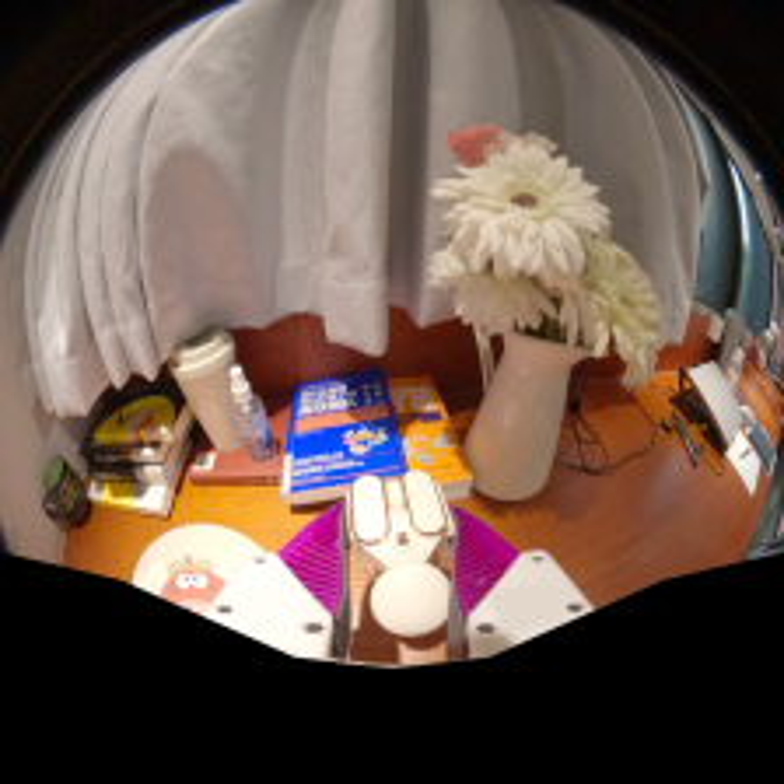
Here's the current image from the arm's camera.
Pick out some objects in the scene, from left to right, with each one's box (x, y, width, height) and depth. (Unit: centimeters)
1. white plate: [133, 525, 133, 87], 25.4 cm
2. beige coffee cup: [168, 329, 74, 123], 29.2 cm
3. red book: [186, 406, 104, 80], 35.8 cm
4. clear spray bottle: [231, 364, 45, 98], 32.6 cm
5. blue book: [280, 368, 126, 136], 38.1 cm
6. orange book: [388, 374, 84, 126], 39.4 cm
7. white flower: [430, 248, 126, 84], 20.7 cm
8. white flower: [434, 136, 175, 148], 14.9 cm
9. white vase: [466, 332, 126, 168], 31.1 cm
10. black cable: [556, 364, 102, 112], 43.7 cm
11. white flower: [581, 238, 81, 150], 17.3 cm

